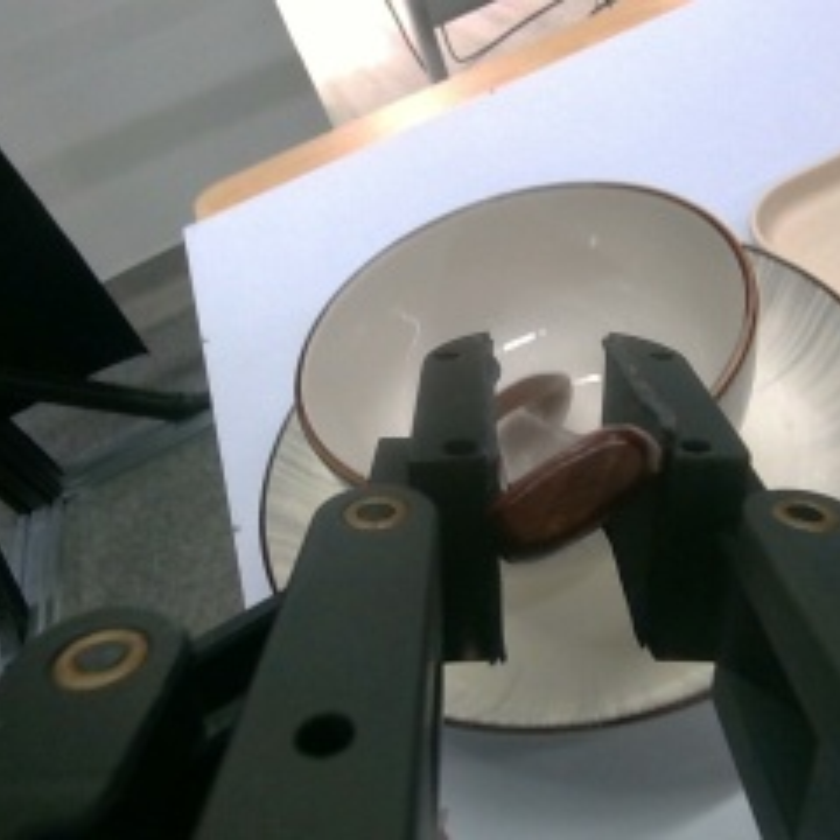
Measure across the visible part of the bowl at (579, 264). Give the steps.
True size ≈ 11.4 cm
Edge pixels: (303, 359), (751, 280)
Size in the image = √((751 − 303)² + (359 − 280)²) = 455 px
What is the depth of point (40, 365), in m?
1.263
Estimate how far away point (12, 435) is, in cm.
127.3
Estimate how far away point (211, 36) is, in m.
1.535
